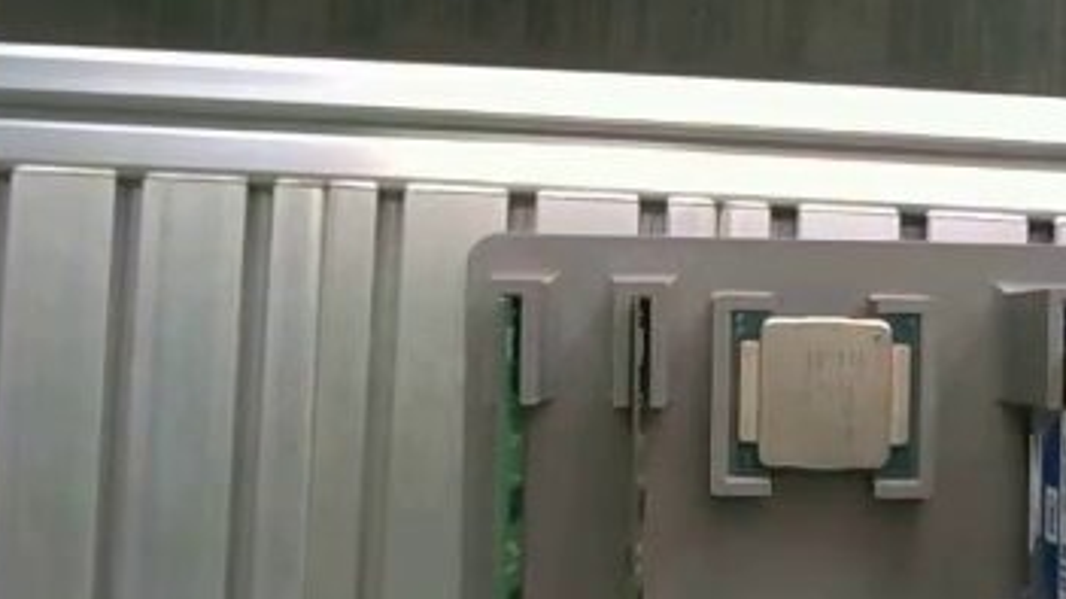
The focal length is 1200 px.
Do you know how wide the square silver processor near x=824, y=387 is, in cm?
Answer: Width-wise, the square silver processor near x=824, y=387 comes in at 4.4 centimetres.
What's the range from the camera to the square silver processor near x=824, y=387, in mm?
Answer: The estimated depth of the square silver processor near x=824, y=387 from the camera is 343 millimetres.
